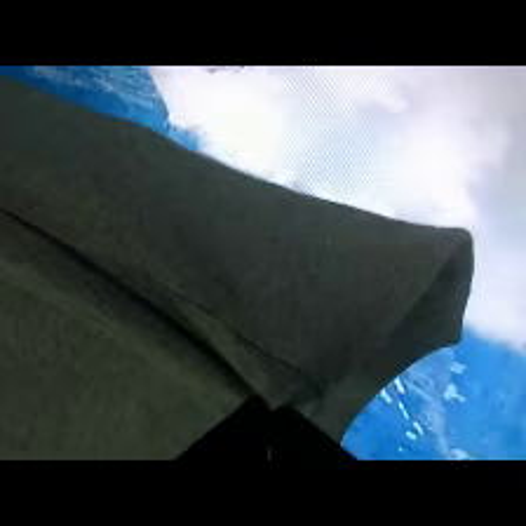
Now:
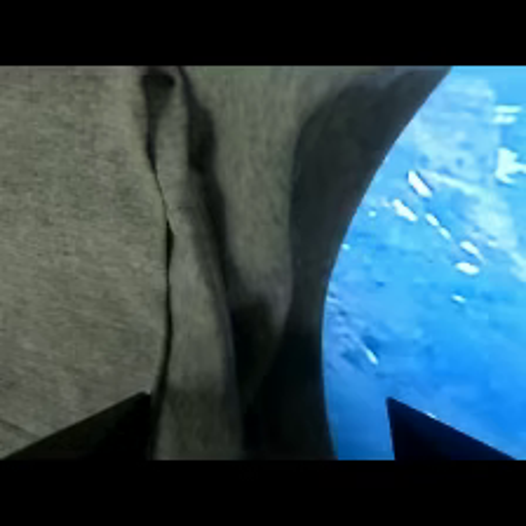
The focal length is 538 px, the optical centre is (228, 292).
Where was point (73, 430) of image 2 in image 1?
on the gripper
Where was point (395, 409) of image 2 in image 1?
on the gripper
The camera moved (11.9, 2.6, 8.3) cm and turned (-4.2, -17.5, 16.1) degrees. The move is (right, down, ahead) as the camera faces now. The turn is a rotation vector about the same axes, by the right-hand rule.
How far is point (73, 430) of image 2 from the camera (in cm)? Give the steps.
In image 1: it moves with the camera, so can't triangulate
Estimated depth ≈ 12.7 cm
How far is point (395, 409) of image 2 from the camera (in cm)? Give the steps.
In image 1: it moves with the camera, so can't triangulate
Estimated depth ≈ 15.1 cm
